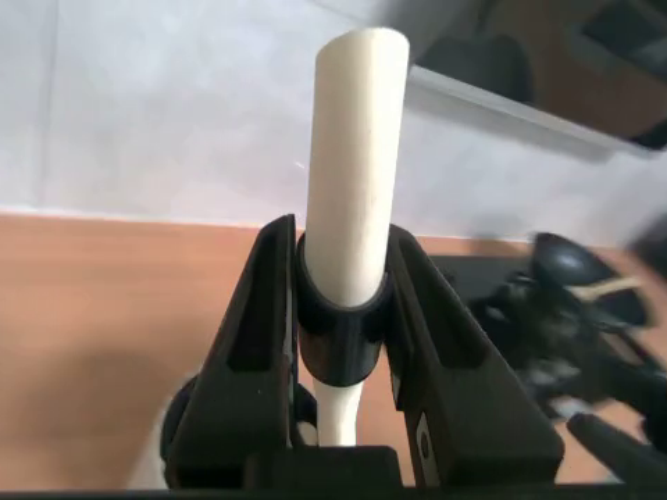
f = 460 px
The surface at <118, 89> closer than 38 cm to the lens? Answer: No.
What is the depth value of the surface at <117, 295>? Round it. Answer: It's 61 cm away.
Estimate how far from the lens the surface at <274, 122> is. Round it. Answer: 76 cm or so.
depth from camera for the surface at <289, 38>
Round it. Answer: About 67 cm from the camera.
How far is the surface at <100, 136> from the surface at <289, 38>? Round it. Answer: Just about 32 cm.
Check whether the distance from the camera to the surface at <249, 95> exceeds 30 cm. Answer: Yes.
